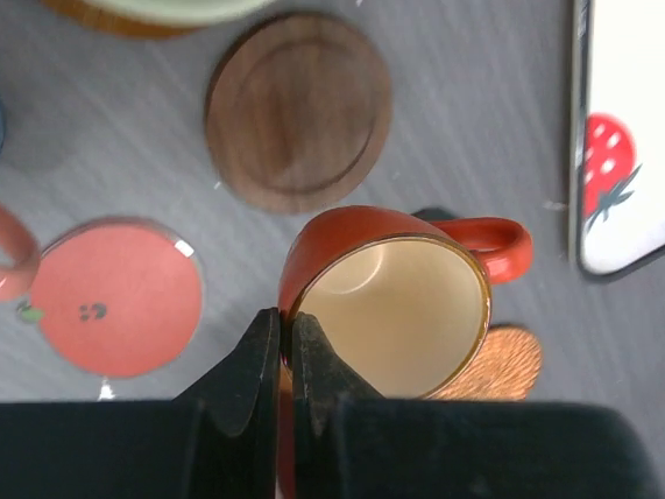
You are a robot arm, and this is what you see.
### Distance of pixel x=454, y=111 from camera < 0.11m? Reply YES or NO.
NO

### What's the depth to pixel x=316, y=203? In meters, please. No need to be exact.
The estimated depth of pixel x=316, y=203 from the camera is 0.25m.

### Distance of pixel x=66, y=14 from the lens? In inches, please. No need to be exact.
Looking through the camera, pixel x=66, y=14 is about 7in away.

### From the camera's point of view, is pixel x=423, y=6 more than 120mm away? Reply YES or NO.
YES

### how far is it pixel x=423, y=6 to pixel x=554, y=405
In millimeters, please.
Straight-line distance, pixel x=423, y=6 to pixel x=554, y=405: 234mm.

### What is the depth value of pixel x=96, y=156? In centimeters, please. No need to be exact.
Seen from the camera, pixel x=96, y=156 lies at a depth of 20cm.

